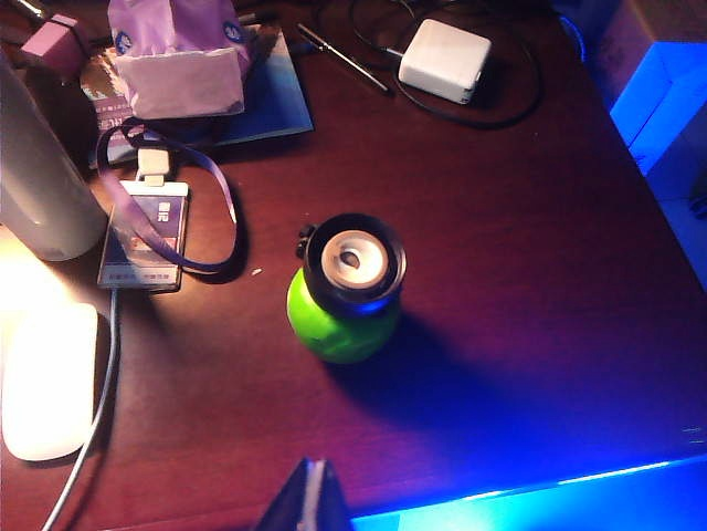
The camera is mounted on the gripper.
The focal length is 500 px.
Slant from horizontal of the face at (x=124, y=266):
4°
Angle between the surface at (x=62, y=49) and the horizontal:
74°
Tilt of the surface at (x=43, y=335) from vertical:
84°
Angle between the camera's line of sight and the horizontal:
60°
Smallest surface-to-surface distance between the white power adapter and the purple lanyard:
211 mm
